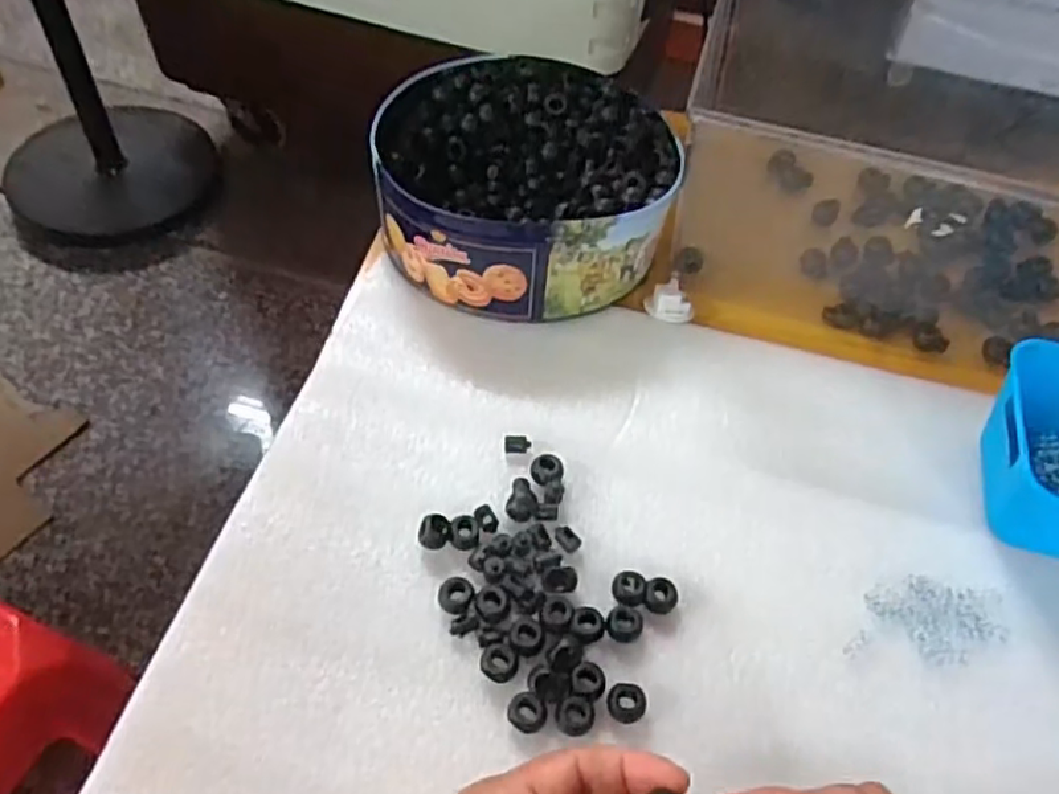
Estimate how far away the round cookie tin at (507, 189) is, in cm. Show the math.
Opposite edges: (371, 171), (685, 171)
Actual span ≈ 20.9 cm
Apparent span = 685 - 371 = 314 px
Focal length ≈ 840 px
Depth = focal length · actual span / apparent span = 840 · 20.9 / 314 = 55.9 cm
